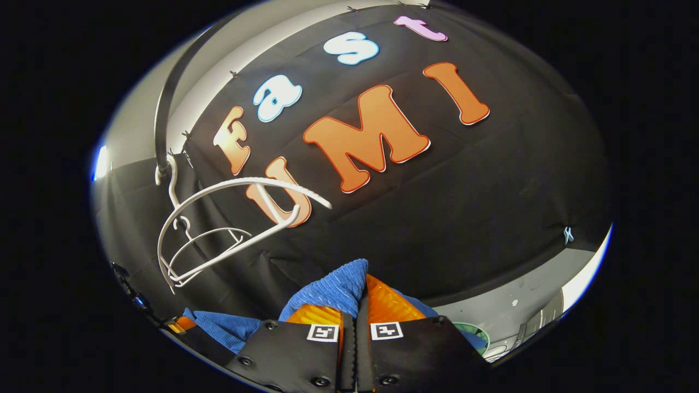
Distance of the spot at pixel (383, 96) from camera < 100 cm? Yep
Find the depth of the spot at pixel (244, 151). 64.8 cm
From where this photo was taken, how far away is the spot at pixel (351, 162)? 58.3 cm
